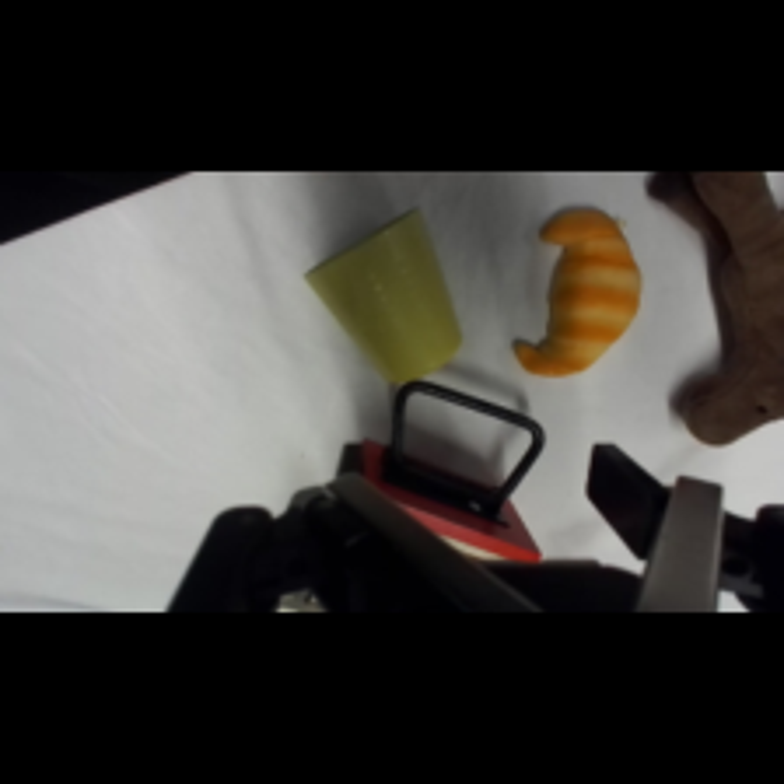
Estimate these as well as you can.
- the yellow-green cup at x=390, y=292 observed depth: 234 millimetres.
- breadth of the yellow-green cup at x=390, y=292: 62 millimetres.
